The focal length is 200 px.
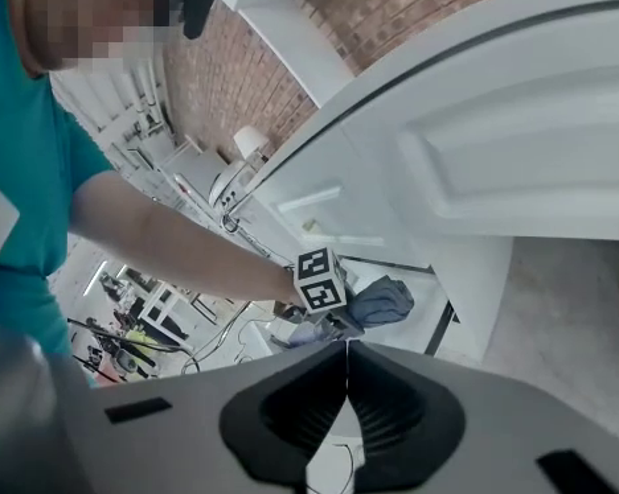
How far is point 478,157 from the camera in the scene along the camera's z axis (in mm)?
102

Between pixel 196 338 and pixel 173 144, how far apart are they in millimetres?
3494

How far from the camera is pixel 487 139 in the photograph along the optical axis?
0.291 ft

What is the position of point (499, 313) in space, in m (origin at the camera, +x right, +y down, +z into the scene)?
(0.638, 0.236, 0.483)

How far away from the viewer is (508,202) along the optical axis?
105mm

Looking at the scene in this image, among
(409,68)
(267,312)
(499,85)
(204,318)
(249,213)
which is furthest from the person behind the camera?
(204,318)

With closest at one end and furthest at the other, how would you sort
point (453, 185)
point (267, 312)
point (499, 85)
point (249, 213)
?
point (499, 85)
point (453, 185)
point (249, 213)
point (267, 312)

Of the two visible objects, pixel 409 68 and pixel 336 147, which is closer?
pixel 409 68

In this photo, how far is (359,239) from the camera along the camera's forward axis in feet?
1.062

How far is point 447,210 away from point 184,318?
3773 mm

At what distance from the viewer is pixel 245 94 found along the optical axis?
1.202 meters

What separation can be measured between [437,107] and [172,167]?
11.398 ft

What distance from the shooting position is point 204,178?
7.391 feet

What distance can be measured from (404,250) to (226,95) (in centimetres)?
179.4

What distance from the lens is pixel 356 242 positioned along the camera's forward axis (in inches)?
13.25

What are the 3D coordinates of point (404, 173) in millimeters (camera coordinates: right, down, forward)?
(83, -67, 162)

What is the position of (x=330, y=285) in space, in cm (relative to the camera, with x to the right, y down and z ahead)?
(2.8, 5.6, 28.3)

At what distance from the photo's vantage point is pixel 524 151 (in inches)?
2.90

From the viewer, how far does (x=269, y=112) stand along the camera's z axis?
47.67 inches

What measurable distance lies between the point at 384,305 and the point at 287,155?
28.3cm

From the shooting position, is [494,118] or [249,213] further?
[249,213]

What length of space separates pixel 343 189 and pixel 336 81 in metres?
0.602

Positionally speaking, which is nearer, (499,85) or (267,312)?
(499,85)
